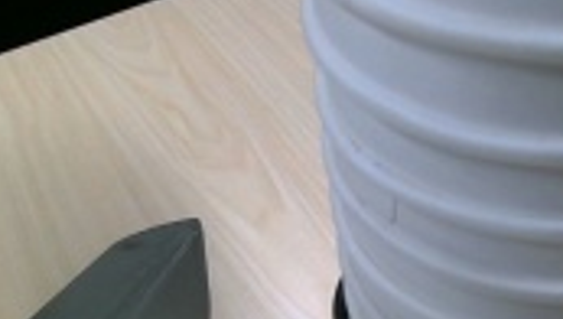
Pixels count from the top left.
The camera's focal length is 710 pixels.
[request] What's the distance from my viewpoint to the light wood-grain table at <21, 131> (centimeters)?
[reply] 50.7 centimeters, roughly.
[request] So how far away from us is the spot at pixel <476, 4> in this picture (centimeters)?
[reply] I'd say 8.1 centimeters.
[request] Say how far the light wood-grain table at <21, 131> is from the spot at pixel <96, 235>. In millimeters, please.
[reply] Straight line: 128 millimeters.
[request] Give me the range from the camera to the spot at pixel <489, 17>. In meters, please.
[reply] That's 0.081 meters.
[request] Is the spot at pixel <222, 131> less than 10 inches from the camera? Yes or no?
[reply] No
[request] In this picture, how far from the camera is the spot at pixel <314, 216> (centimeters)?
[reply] I'd estimate 39.3 centimeters.
